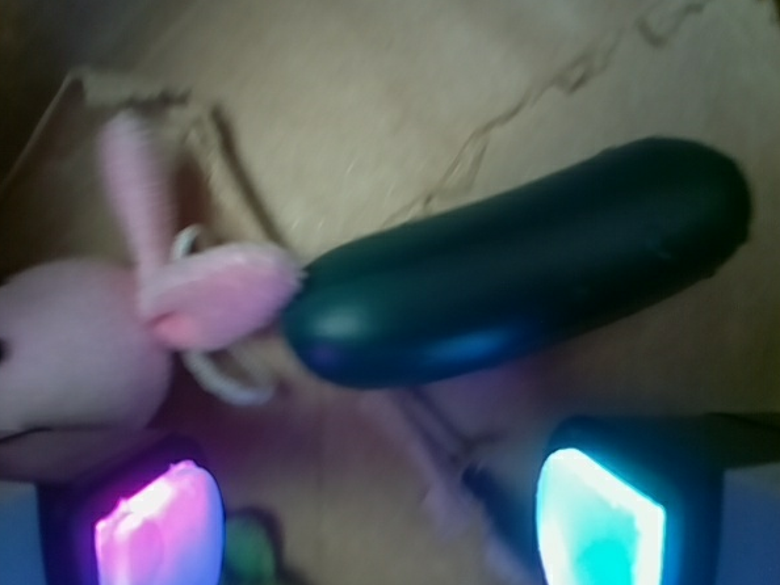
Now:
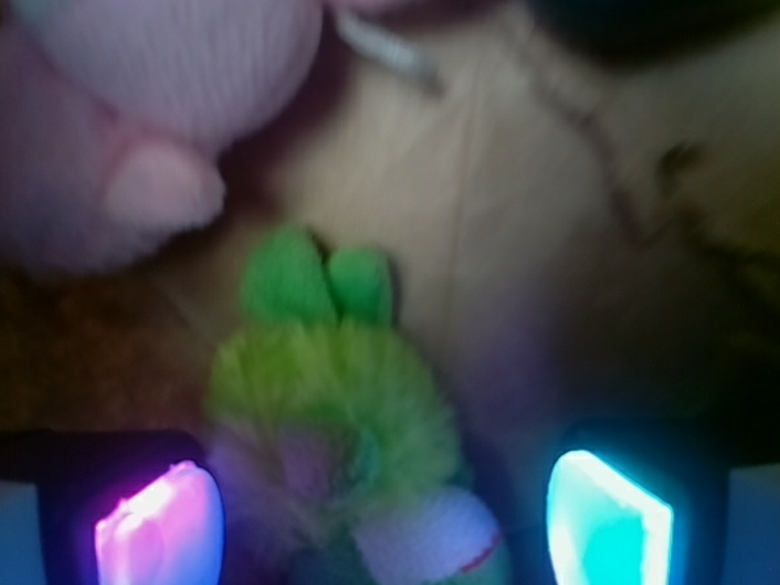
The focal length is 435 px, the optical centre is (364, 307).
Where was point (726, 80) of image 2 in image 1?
[513, 385]
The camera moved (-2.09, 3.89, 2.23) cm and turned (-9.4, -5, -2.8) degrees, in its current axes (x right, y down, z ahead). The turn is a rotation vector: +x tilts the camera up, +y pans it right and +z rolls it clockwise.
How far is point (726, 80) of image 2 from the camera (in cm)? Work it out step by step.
In image 1: (513, 385)
Lens distortion: too large to triangulate
Estimated depth ≈ 6.1 cm
